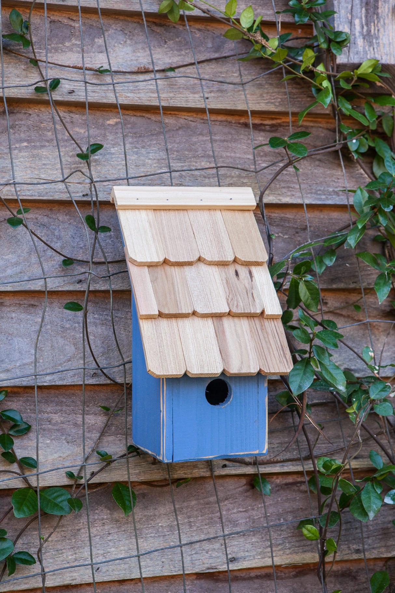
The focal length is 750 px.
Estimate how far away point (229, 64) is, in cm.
107.4
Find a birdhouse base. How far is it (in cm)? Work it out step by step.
Location: (196, 413)
Edges: (133, 395), (266, 431)
Size in pixels = sqrt((266 - 133)^2 + (431 - 395)^2) = 138 px
Actual size ≈ 15.9 cm
Depth = focal length * actual size / size in pixels = 750 * 15.9 / 138 = 86.4 cm
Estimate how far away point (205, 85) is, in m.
1.061
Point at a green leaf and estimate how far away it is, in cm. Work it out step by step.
Location: (301, 376)
Edges: (294, 395), (307, 358)
Size in pixels = sqrt((307 - 294)^2 + (395 - 358)^2) = 39 px
Actual size ≈ 4.9 cm
Depth = focal length * actual size / size in pixels = 750 * 4.9 / 39 = 94.2 cm
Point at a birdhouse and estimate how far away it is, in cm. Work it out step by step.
Location: (199, 321)
Edges: (187, 188), (211, 457)
Size in pixels = sqrt((211 - 187)^2 + (457 - 188)^2) = 270 px
Actual size ≈ 31.2 cm
Depth = focal length * actual size / size in pixels = 750 * 31.2 / 270 = 86.7 cm
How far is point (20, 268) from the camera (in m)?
0.980
